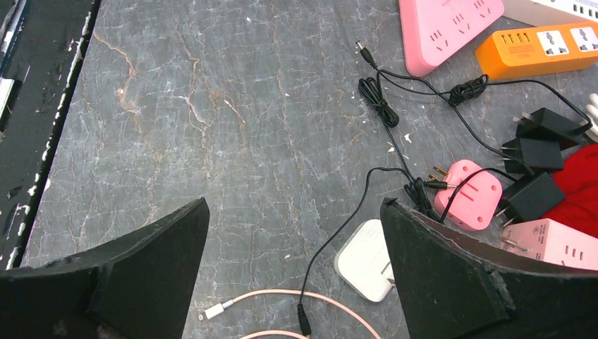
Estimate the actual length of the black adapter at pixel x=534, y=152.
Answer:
5.3 cm
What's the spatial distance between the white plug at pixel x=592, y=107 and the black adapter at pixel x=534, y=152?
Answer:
9.4 cm
